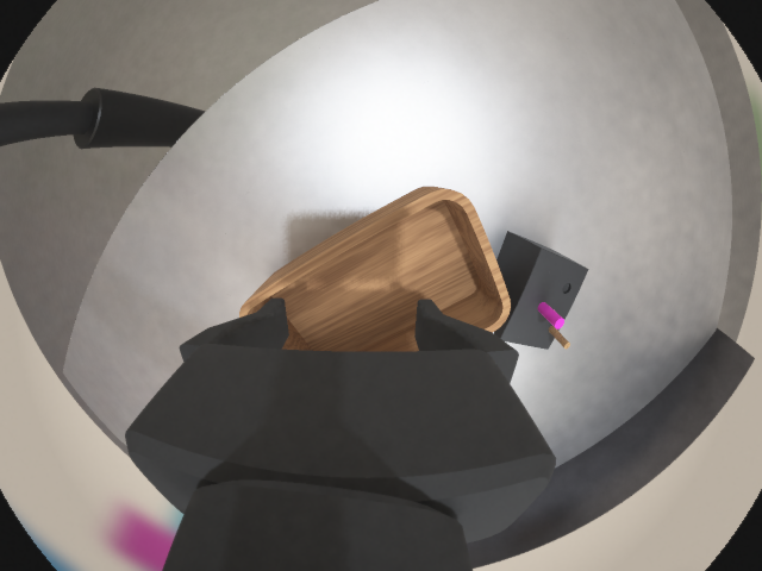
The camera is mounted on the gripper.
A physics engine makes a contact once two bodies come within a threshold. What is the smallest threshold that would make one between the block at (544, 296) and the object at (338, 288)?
0.6 cm
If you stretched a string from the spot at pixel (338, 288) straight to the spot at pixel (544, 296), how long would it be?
19.4 cm
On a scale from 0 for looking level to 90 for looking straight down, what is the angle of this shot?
67 deg
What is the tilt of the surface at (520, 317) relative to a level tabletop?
0 deg
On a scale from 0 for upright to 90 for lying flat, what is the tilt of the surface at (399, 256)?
90 deg
